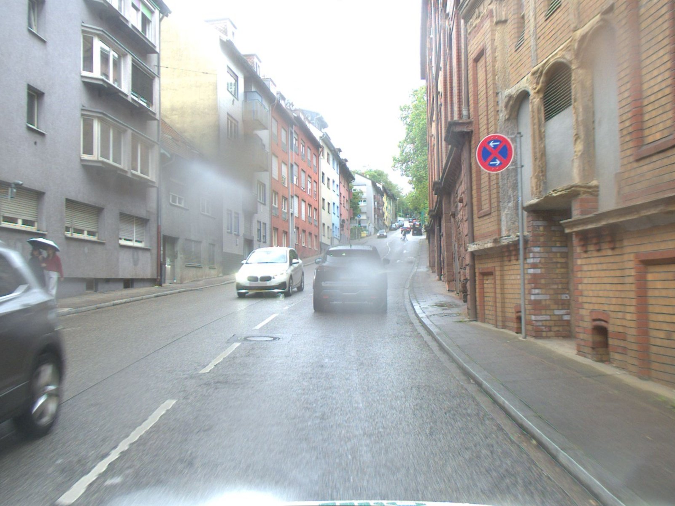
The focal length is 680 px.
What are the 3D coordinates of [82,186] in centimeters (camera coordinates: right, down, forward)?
(-855, -214, 2278)

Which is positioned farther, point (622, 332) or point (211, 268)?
point (211, 268)

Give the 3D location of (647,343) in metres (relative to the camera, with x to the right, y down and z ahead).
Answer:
(3.29, 0.92, 7.24)

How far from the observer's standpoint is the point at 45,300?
18.0 ft

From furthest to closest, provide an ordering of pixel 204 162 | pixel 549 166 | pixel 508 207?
1. pixel 204 162
2. pixel 508 207
3. pixel 549 166

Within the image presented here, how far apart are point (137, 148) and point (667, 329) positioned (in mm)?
24831

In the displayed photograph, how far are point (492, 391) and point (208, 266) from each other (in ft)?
97.9

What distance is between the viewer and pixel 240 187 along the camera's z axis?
4295 cm

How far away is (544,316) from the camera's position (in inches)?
415

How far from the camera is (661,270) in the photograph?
23.1 feet

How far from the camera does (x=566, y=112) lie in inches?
386

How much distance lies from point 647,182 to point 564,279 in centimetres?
353

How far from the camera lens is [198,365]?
9089 mm

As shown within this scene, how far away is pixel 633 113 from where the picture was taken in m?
7.47

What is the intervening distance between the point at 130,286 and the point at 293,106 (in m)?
37.7

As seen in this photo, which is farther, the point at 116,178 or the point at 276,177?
the point at 276,177

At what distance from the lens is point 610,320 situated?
8141 millimetres

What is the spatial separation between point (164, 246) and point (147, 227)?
1.32 m

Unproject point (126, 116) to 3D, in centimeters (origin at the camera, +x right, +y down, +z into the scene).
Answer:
(-818, -507, 2640)

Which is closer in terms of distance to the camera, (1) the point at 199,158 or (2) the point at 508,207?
(2) the point at 508,207

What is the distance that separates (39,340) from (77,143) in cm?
1878

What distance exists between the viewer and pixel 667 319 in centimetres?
698

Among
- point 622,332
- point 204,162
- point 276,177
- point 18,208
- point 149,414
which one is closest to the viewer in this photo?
point 149,414
